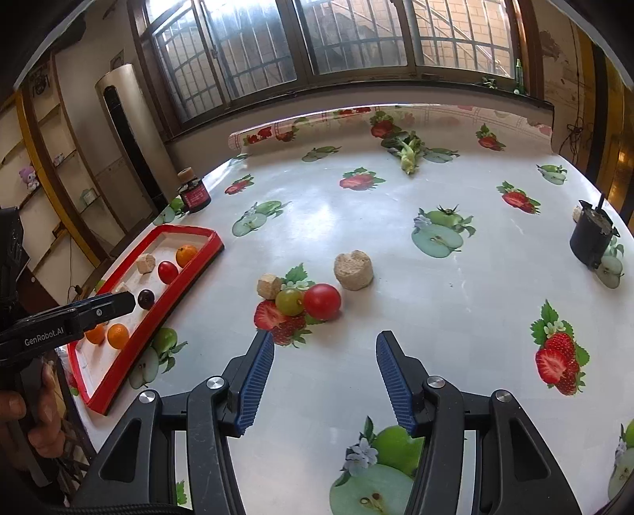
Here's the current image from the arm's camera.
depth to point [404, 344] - 0.18 m.
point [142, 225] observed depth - 1.36 m.
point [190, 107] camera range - 1.56 m.
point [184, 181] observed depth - 0.41 m.
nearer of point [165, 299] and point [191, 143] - Point [165, 299].
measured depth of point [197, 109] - 1.57 m.
